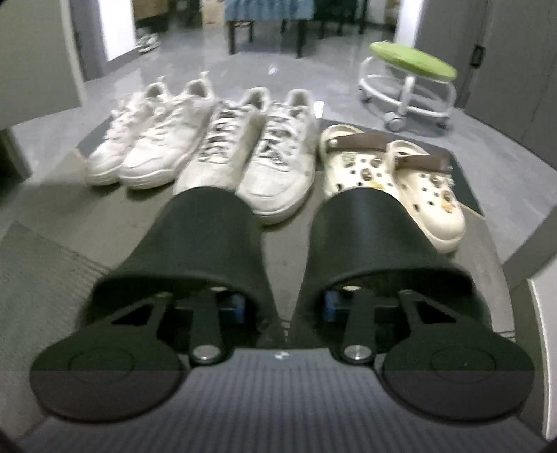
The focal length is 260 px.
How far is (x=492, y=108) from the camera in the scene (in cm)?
73.5

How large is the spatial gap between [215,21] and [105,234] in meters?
2.344

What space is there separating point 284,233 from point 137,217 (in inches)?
9.06

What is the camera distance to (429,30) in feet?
2.159

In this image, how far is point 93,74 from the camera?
94.6cm

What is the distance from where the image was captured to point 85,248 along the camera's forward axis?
316 millimetres

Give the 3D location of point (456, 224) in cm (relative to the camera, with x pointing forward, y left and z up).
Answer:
(30.3, -23.8, 0.0)

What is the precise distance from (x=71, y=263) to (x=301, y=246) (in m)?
0.352

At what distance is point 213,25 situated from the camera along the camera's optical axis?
5.826ft

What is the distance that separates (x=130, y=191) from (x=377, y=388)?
47.6 cm

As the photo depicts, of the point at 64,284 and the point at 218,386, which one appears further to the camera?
the point at 64,284

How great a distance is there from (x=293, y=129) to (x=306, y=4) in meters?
0.898

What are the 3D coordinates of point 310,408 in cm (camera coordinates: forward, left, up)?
(4.1, -0.5, -3.6)

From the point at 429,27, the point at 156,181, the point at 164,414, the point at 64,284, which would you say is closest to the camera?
the point at 164,414

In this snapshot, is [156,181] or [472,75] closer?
[156,181]

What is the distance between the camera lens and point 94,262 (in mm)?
301

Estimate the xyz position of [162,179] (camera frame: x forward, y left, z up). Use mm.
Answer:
(411, 210, 77)

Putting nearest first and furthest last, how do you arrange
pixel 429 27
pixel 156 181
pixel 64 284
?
pixel 64 284 < pixel 156 181 < pixel 429 27

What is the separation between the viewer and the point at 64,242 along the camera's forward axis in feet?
1.053

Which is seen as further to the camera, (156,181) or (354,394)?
(156,181)

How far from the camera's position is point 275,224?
36.4cm

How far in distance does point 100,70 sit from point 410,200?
1526 millimetres

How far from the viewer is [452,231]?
0.305 meters
